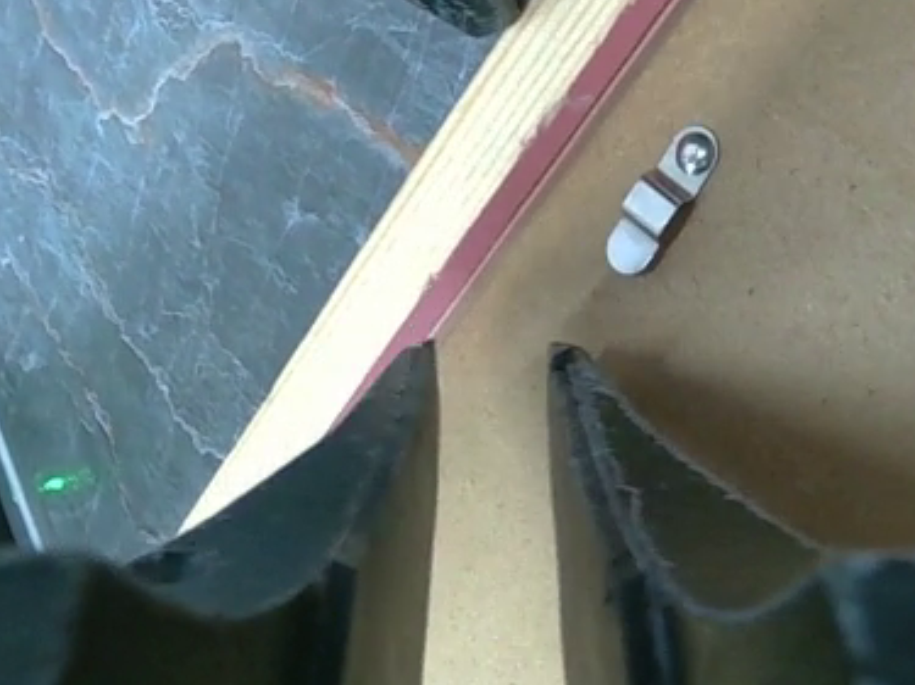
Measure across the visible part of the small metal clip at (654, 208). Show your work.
Physical size ≈ 2.3 cm
Edge pixels: (618, 269), (703, 127)
Apparent size = sqrt((703 - 618)^2 + (269 - 127)^2) = 165 px
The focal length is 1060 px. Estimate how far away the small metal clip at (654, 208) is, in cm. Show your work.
Distance from the camera = focal length * physical size / apparent size = 1060 * 2.3 / 165 = 14.8 cm
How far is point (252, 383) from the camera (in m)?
0.22
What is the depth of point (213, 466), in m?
0.23
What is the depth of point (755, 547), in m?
0.08
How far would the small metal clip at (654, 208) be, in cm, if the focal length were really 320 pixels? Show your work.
Distance from the camera = focal length * physical size / apparent size = 320 * 2.3 / 165 = 4.5 cm
